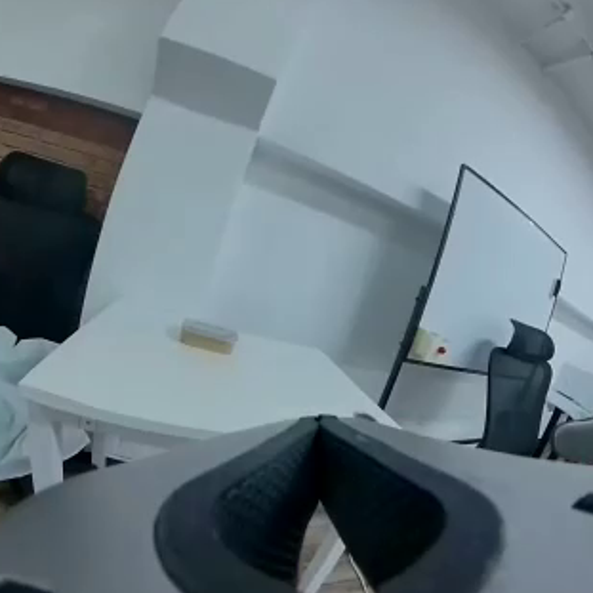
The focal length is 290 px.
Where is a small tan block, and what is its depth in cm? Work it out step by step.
Position in the image: (206, 342)
Opposite edges: (178, 329), (233, 343)
Size in the image = √((233 - 178)² + (343 - 329)²) = 57 px
Physical size ≈ 15.7 cm
Distance from the camera = focal length · physical size / size in the image = 290 · 15.7 / 57 = 79.9 cm
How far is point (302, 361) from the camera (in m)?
0.955
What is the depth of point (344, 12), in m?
1.023
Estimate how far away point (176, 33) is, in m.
0.676
